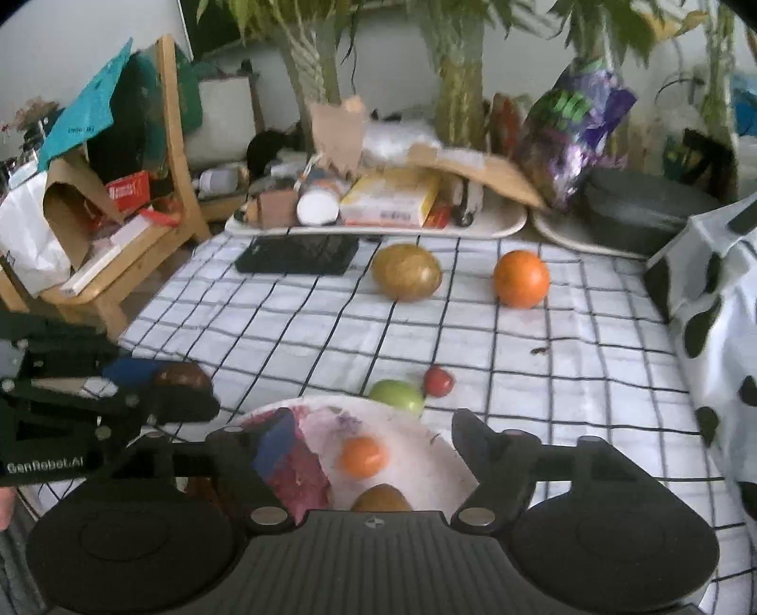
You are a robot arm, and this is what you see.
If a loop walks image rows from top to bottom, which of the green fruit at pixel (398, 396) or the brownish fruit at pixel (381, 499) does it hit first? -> the green fruit
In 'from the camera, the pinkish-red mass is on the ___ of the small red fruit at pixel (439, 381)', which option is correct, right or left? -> left
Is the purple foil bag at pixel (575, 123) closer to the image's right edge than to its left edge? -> yes
